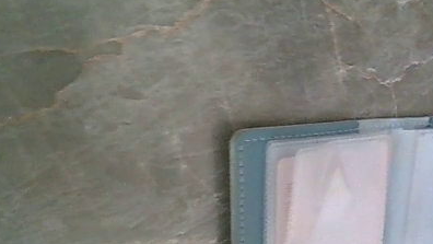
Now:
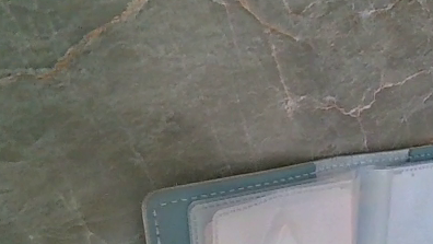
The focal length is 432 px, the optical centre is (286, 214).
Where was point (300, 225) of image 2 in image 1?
[348, 169]
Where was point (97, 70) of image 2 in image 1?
[204, 31]
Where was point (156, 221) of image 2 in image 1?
[239, 157]
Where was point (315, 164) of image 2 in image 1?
[358, 122]
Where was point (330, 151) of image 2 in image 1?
[368, 114]
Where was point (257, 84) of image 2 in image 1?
[318, 53]
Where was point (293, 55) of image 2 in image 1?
[346, 31]
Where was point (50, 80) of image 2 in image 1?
[170, 36]
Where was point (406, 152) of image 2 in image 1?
[427, 119]
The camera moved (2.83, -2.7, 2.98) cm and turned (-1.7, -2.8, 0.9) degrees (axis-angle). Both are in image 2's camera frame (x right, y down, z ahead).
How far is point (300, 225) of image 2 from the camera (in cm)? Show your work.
Match in image 1: (348, 169)
Lens distortion: small
Without the rotation = (348, 169) rotated by (1.7, 2.8, -0.9) degrees = (369, 154)
Disparity in y = 154 − 225 = -71 px
Pixels from centre = 154 − 214 = -60 px
Depth = (focal length × move down − pixels from centre × move ahead) / disparity = (432 × (-2.7) − (-60) × 2.98) / (-71) = (-1166.4 − (-178.8)) / (-71) = -987.6 / (-71) = 13.9 cm
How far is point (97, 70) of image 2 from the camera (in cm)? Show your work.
Match in image 1: (204, 31)
Lens distortion: small
Without the rotation = (204, 31) rotated by (1.7, 2.8, -0.9) degrees = (222, 18)
Disparity in x = 222 − 97 = 125 px
Pixels from centre = 222 − 286 = -64 px
Depth = (focal length × move right − pixels from centre × move ahead) / disparity = (432 × 2.83 − (-64) × 2.98) / 125 = (1222.56 − (-190.72)) / 125 = 1413.28 / 125 = 11.3 cm
